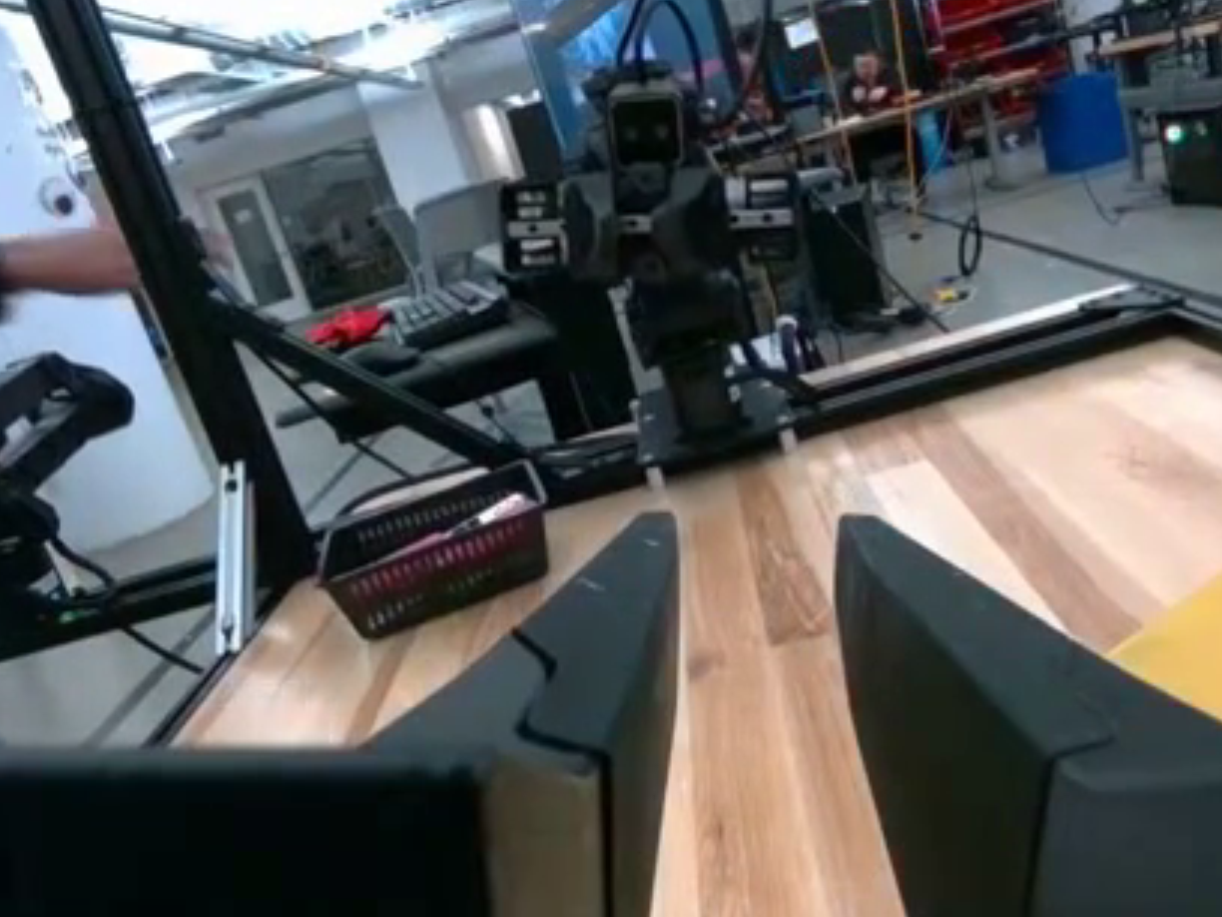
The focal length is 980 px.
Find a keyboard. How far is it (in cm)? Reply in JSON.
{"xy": [462, 310], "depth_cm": 136.5}
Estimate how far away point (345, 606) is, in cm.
62.0
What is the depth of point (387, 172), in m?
5.391
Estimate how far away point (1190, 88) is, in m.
4.936
